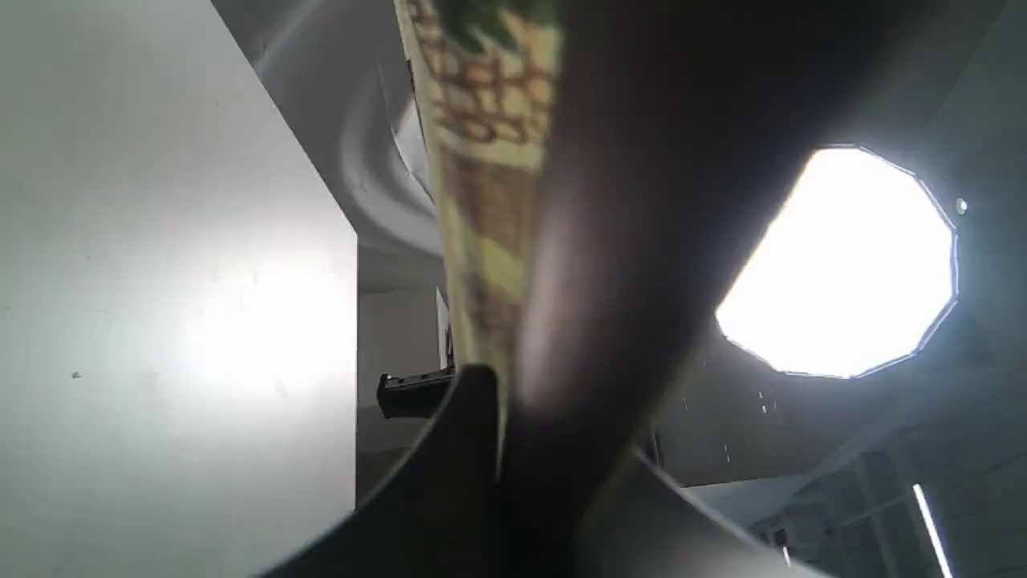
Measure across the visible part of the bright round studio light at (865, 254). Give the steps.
Physical span ≈ 96.5 cm
Edges: (795, 371), (914, 176)
Span in pixels = √((914 − 795)² + (371 − 176)²) = 228 px
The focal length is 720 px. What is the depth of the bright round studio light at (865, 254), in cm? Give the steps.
Distance from the camera = focal length × physical span ÷ span in pixels = 720 × 96.5 ÷ 228 = 304.7 cm
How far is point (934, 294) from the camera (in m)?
2.808
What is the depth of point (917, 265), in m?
2.852
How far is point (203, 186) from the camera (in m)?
0.483
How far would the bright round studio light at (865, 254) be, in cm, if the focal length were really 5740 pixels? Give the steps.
Distance from the camera = focal length × physical span ÷ span in pixels = 5740 × 96.5 ÷ 228 = 2429.4 cm
